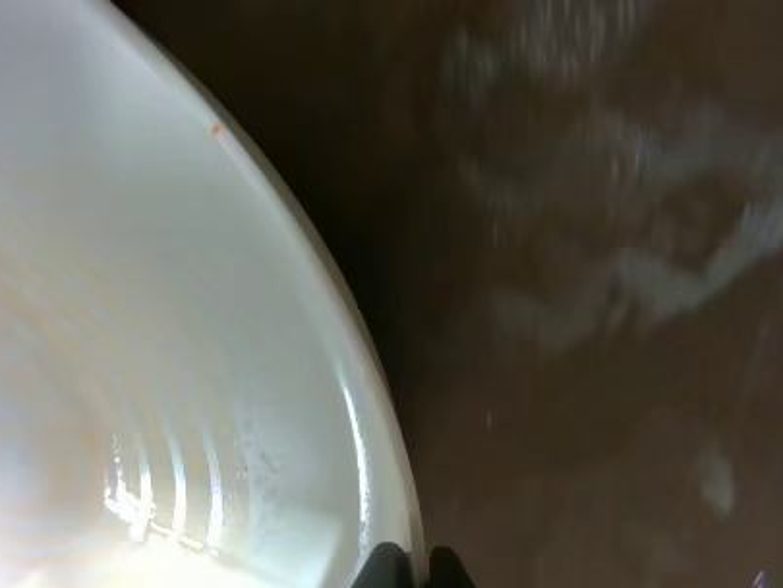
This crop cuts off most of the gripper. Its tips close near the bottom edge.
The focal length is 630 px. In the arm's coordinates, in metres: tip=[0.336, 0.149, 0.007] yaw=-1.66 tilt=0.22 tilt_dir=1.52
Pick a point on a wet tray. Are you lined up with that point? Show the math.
Wet tray: at (729, 387)
Going straight down, the gripper lands at: (433, 508)
Error right in the image ≈ 0.042 m
Error up in the image ≈ 0.029 m
Image right, in the arm's axes = (cos(yaw), sin(yaw)) = (cos(-1.66), sin(-1.66)) = (-0.089, -0.996)
Image up, in the arm's axes = (-sin(yaw), cos(yaw)) = (0.996, -0.089)
Move = error right * image right + error up * image up = 0.042 * (-0.089, -0.996) + 0.029 * (0.996, -0.089) = (0.025, -0.044) m
Goal = tip + move = (0.336, 0.149) + (0.025, -0.044) = (0.361, 0.105) m
Length of the move = sqrt(0.025^2 + (-0.044)^2) = 0.051 m
Lined up (within 0.02 m)? 0.051 >= 0.02, so no
